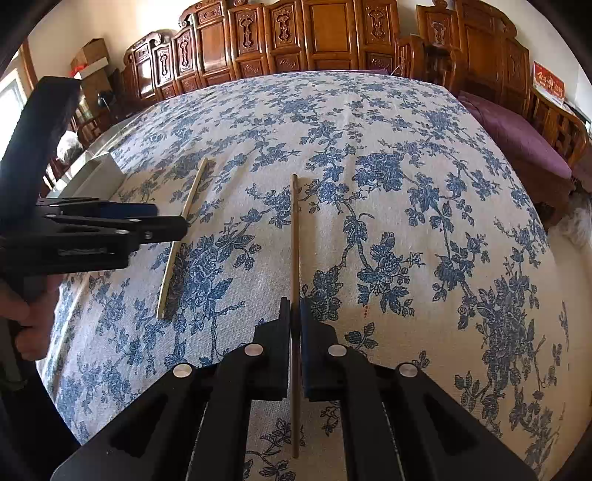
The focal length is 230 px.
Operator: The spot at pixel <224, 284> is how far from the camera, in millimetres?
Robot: Roughly 149mm from the viewpoint.
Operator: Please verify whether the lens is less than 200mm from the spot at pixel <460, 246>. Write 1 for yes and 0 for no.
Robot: 1
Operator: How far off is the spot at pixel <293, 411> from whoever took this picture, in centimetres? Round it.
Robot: 10cm or so.
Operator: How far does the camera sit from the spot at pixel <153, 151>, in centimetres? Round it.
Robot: That's 32cm.
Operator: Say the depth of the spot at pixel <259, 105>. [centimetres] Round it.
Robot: That's 34cm.
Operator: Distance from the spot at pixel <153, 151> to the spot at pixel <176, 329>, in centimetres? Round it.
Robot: ~33cm
